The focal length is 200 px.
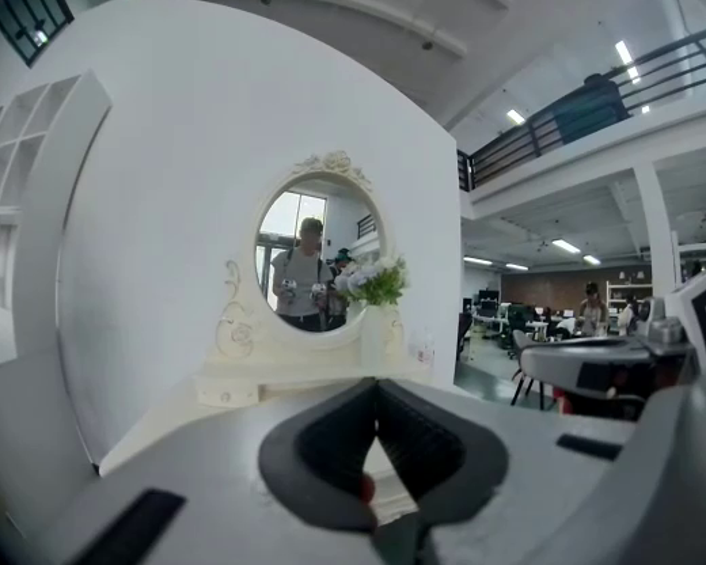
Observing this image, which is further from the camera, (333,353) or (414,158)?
(414,158)

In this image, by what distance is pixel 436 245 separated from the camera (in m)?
0.850

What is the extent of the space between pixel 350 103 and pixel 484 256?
4782 millimetres

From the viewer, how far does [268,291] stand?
0.636 metres

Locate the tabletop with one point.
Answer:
(167, 424)

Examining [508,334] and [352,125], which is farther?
[508,334]

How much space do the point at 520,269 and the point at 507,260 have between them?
685 mm

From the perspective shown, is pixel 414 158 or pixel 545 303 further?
pixel 545 303

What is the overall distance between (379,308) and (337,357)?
22.9 centimetres

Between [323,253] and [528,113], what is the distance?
5832mm

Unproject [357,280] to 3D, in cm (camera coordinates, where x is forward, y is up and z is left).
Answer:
(61.5, 0.6, -1.4)

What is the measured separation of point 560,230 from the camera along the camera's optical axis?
108.78 inches

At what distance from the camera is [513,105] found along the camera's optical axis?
277.5 centimetres

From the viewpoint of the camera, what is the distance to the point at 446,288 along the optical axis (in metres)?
0.871

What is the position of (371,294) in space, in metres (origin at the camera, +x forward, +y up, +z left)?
(0.631, -0.036, -0.056)

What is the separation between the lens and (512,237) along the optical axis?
10.696ft

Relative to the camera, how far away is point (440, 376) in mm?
847

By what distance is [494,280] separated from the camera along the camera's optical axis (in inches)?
183.99
